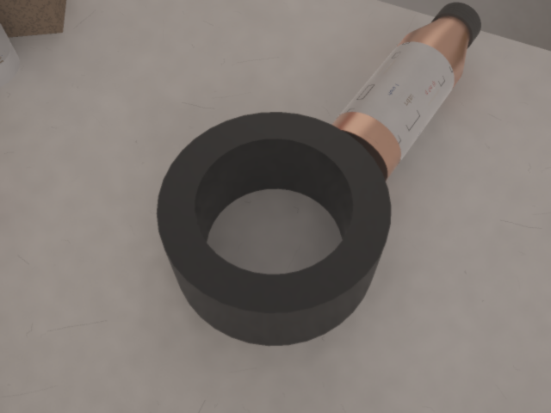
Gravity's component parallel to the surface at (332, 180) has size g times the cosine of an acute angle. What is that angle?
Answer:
0 deg
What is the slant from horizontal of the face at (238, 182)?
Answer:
90 deg
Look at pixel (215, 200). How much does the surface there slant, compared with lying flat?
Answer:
90 deg
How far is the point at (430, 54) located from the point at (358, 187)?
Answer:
0.11 meters
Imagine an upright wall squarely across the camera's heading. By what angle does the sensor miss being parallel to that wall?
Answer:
59 deg
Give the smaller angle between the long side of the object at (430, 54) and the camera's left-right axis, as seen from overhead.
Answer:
55 deg
